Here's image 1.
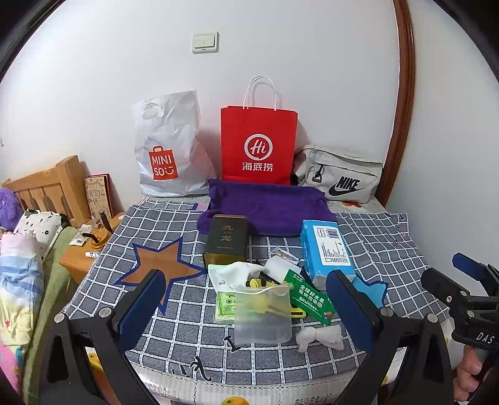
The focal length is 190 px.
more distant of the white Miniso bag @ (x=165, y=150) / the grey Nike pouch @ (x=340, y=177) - the grey Nike pouch
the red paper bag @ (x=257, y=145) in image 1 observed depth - 552 mm
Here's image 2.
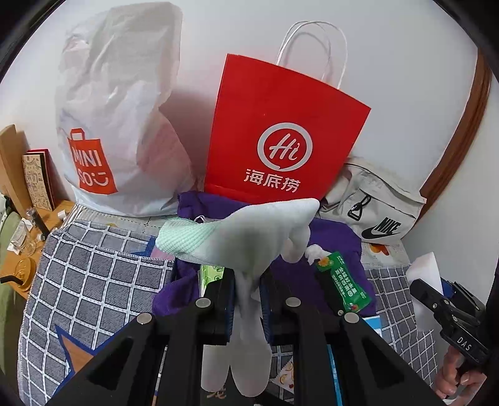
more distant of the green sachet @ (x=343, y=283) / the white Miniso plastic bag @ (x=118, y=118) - the green sachet
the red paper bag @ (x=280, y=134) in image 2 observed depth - 258 mm
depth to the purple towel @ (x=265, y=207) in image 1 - 563 mm
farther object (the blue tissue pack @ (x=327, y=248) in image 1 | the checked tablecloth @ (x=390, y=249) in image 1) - the checked tablecloth
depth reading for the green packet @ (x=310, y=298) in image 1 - 298 mm
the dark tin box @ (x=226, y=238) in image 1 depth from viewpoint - 366 mm
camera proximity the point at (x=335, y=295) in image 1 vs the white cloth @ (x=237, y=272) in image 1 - the point at (x=335, y=295) in image 1
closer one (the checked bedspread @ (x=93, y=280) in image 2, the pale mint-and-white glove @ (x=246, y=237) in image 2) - the pale mint-and-white glove
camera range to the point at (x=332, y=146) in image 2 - 268 mm
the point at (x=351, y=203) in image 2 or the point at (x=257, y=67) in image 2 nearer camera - the point at (x=257, y=67) in image 2
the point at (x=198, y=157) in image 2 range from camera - 392 mm
